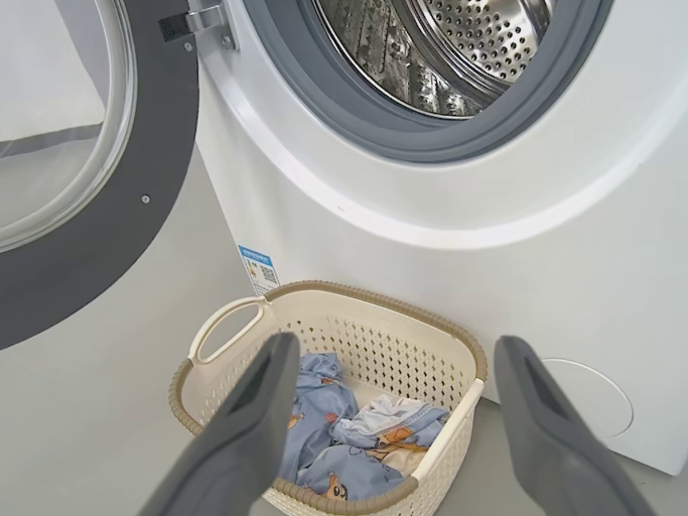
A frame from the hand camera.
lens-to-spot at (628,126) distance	31.0 centimeters
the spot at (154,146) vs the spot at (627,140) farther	the spot at (154,146)
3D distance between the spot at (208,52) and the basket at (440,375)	40.7 centimeters
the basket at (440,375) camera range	52.8 centimeters
